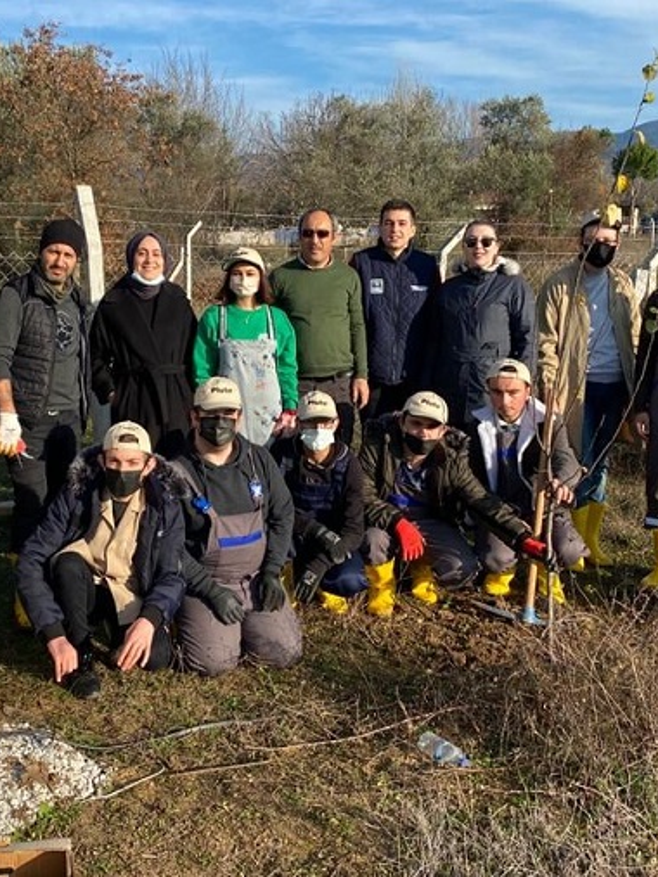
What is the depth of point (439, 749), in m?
3.876
